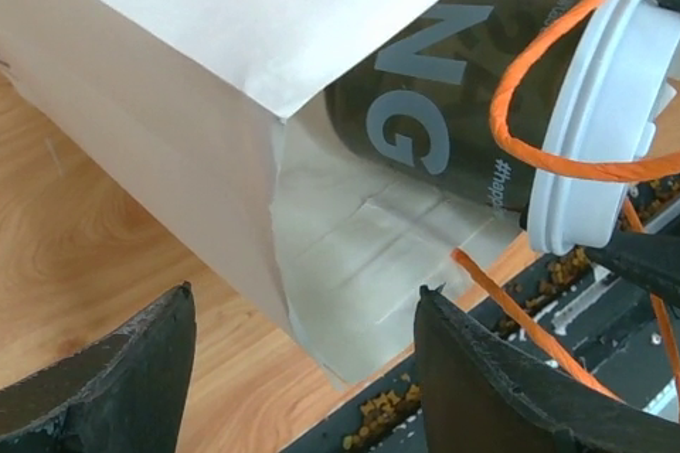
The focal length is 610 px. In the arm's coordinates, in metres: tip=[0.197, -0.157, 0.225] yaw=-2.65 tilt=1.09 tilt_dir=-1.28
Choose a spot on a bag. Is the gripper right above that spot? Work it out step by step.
Bag: at (176, 2)
Going straight down, the gripper lands at: (165, 311)
Error right in the image ≈ -0.037 m
Error up in the image ≈ 0.057 m
Image right, in the arm's axes = (cos(yaw), sin(yaw)) = (cos(-2.65), sin(-2.65)) = (-0.882, -0.472)
Image up, in the arm's axes = (-sin(yaw), cos(yaw)) = (0.472, -0.882)
Move = error right × image right + error up × image up = -0.037 × (-0.882, -0.472) + 0.057 × (0.472, -0.882) = (0.060, -0.033) m
Target = tip + move = (0.197, -0.157) + (0.060, -0.033) = (0.257, -0.190) m
Distance to move = √(0.060² + (-0.033)²) = 0.068 m
Lined up (within 0.02 m)? 0.068 ≥ 0.02, so no
